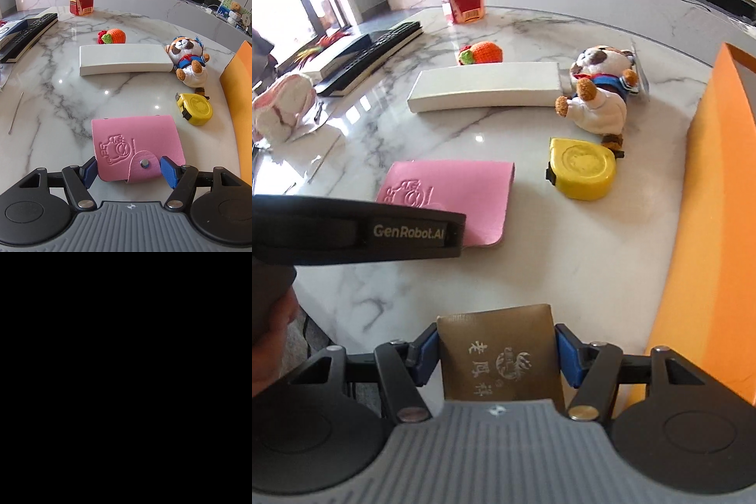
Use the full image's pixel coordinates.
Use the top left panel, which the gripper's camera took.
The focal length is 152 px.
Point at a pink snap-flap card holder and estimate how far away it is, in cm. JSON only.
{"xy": [136, 142], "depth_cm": 14.7}
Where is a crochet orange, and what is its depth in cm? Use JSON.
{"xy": [114, 36], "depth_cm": 24.2}
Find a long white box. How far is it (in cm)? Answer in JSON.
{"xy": [124, 59], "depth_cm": 22.0}
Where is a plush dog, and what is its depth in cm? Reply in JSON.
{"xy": [189, 59], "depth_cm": 22.0}
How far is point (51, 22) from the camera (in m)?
0.29
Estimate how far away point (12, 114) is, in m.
0.17
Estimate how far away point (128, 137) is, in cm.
14.8
